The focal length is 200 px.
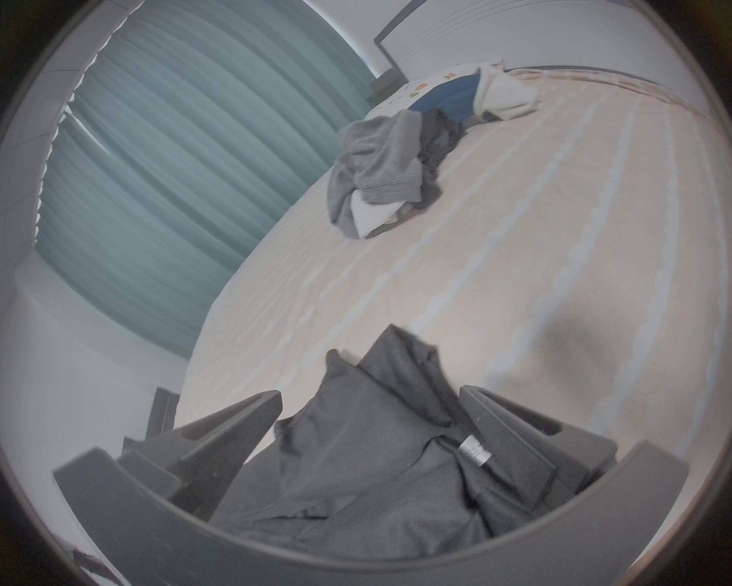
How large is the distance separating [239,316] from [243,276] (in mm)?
425

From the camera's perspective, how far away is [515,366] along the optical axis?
0.369ft

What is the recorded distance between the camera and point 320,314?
285 millimetres

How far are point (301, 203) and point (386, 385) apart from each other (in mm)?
959

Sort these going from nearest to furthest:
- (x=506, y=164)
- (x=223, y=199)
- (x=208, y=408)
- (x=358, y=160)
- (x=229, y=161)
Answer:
(x=506, y=164) < (x=358, y=160) < (x=208, y=408) < (x=229, y=161) < (x=223, y=199)

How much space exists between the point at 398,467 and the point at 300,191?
1475mm

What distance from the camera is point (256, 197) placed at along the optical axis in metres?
1.154

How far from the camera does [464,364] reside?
13.7cm

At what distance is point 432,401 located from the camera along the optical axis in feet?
0.439

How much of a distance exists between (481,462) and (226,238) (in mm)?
1675

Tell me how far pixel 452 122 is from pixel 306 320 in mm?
474

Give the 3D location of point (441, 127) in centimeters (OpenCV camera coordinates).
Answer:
(14.8, -32.3, 30.0)

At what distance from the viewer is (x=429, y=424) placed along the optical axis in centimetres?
12.6

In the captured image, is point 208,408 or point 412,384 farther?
point 208,408

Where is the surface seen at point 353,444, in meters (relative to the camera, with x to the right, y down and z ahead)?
(-0.010, 0.132, 0.148)

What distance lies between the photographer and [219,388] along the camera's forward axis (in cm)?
41.6

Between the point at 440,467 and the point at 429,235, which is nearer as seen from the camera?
the point at 440,467

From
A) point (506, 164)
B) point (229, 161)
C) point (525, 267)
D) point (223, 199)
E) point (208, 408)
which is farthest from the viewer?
point (223, 199)

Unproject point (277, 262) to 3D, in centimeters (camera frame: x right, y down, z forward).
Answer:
(-27.9, -9.9, 59.2)

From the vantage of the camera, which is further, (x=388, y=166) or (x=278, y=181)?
(x=278, y=181)

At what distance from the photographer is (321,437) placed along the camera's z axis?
17.0cm

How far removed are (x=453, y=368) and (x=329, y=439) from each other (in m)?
0.134

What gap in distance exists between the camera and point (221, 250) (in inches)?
50.46
